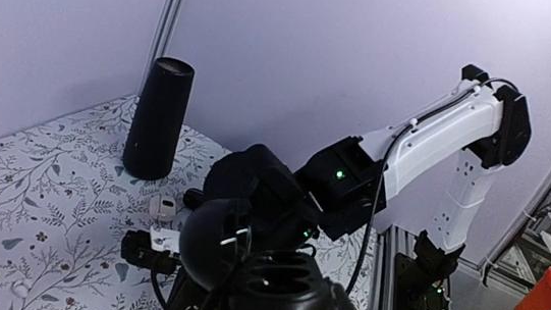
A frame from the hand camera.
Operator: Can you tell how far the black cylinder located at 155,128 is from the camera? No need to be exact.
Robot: 56 cm
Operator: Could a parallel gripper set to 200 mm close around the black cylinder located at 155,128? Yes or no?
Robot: Yes
